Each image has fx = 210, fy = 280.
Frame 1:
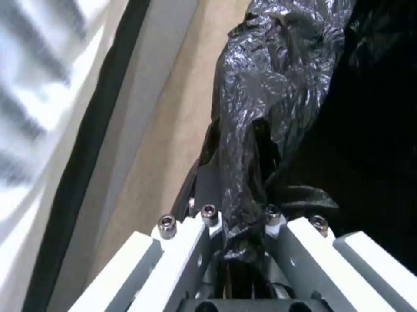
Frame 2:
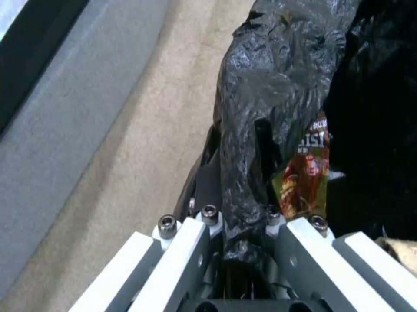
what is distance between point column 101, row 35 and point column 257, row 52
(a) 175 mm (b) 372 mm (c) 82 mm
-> (b) 372 mm
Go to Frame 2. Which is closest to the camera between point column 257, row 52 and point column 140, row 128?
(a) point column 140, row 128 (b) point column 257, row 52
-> (b) point column 257, row 52
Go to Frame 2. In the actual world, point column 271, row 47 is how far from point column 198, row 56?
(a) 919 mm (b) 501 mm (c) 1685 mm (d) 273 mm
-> (b) 501 mm
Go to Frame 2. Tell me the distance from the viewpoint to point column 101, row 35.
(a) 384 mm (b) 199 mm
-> (a) 384 mm
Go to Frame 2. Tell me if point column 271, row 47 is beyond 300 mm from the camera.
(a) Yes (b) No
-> (b) No
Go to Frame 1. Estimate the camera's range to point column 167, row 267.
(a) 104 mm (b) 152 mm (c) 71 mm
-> (c) 71 mm
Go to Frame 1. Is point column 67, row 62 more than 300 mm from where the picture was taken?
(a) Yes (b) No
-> (b) No
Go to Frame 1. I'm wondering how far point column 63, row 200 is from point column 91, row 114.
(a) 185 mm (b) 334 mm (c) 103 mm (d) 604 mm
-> (c) 103 mm
